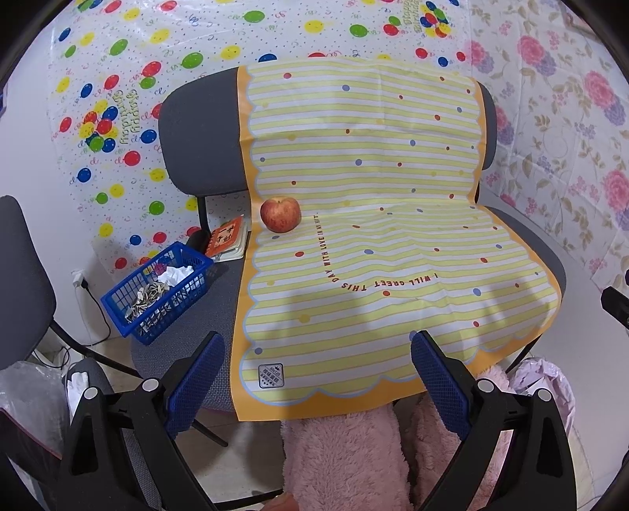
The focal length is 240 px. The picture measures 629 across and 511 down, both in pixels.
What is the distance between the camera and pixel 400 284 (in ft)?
1.066

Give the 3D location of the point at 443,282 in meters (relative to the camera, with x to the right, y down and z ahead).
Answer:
(0.188, 0.021, 0.324)

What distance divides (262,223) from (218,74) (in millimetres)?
355

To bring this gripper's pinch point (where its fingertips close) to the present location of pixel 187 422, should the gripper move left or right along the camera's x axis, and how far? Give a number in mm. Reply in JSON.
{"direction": "left", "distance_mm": 46}

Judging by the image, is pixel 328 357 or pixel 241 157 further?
pixel 241 157

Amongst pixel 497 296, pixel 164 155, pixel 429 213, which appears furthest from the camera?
pixel 429 213

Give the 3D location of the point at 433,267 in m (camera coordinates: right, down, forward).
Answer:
(0.183, 0.000, 0.347)

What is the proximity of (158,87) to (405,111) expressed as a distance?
1.896 ft

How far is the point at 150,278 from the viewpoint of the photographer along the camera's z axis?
32.9 cm

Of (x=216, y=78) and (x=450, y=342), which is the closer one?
(x=450, y=342)

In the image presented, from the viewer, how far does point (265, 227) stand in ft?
1.649

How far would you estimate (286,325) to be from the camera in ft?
0.995

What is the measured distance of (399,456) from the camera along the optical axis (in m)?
0.228

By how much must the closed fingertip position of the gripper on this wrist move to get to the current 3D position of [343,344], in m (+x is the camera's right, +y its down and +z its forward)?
(0.032, 0.056, 0.142)

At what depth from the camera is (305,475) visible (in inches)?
7.88

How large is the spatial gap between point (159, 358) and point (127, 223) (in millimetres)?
516

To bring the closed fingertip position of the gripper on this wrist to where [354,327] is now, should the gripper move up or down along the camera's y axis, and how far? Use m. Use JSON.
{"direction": "down", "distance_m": 0.038}

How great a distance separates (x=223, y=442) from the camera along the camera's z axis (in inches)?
25.93

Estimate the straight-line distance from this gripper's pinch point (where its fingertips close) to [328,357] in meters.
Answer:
0.151

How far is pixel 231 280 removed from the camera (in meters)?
0.381

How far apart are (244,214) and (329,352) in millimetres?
526

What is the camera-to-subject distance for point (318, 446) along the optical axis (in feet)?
0.729

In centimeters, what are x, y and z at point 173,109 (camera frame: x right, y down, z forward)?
(-30.1, -33.5, 36.4)

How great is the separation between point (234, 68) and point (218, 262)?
0.414 meters

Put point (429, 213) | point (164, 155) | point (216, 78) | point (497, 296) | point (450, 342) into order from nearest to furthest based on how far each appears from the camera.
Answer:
point (450, 342), point (497, 296), point (216, 78), point (164, 155), point (429, 213)

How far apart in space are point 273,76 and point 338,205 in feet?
1.043

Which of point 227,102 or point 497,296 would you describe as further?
point 227,102
